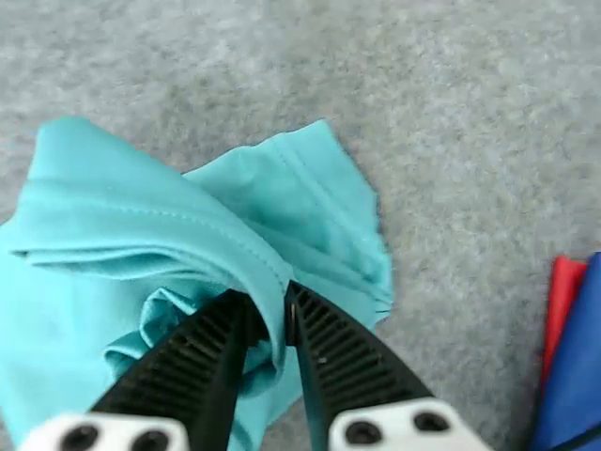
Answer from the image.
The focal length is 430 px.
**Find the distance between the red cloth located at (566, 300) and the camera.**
23.4 cm

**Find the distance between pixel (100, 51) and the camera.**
21.0 cm

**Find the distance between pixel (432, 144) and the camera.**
23.1 cm

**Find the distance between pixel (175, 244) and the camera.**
11.7 cm

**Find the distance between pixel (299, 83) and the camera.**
22.3 cm

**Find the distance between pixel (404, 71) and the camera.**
23.3 cm

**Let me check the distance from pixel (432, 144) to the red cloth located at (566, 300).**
11.3 cm

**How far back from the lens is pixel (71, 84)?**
20.7 cm

